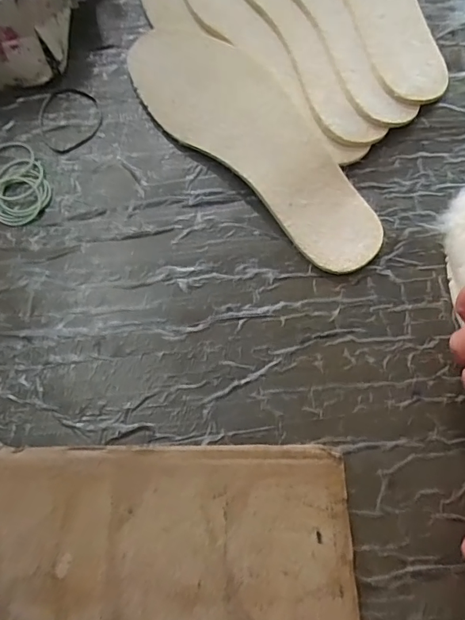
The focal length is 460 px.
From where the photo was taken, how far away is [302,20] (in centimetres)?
40.4

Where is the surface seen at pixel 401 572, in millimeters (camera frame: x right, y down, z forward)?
(108, 167, 294)

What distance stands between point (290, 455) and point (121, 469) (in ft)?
0.367

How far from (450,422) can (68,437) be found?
0.267m

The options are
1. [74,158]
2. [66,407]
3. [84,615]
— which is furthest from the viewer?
[74,158]

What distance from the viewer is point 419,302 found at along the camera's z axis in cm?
34.8

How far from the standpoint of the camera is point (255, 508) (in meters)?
0.295

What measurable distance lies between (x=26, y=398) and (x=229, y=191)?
8.72 inches

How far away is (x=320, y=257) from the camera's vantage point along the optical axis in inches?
13.91

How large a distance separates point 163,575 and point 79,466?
0.084 m

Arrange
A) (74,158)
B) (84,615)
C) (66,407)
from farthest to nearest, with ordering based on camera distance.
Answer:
(74,158)
(66,407)
(84,615)

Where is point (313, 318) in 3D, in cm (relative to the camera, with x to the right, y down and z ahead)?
(6.1, 0.6, 34.5)

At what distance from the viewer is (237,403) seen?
329 mm

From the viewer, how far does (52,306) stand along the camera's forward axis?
0.351 m

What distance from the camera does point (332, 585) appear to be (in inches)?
11.15

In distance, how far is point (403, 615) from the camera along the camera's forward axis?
0.941 feet

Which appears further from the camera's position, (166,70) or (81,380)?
(166,70)

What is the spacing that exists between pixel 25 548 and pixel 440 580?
260 mm

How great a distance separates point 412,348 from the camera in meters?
0.338

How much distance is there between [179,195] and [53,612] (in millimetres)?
299

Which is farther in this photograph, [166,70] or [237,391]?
[166,70]

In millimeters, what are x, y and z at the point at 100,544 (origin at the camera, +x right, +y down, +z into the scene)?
(-81, 144, 283)
